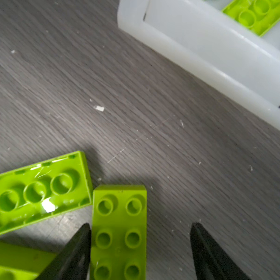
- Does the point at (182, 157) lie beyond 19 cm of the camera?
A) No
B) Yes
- A)
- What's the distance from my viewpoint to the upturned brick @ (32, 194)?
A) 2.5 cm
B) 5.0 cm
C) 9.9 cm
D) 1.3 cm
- C)
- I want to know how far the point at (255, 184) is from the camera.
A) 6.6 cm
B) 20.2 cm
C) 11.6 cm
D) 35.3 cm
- C)
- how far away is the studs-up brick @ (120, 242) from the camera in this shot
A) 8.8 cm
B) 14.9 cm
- A)
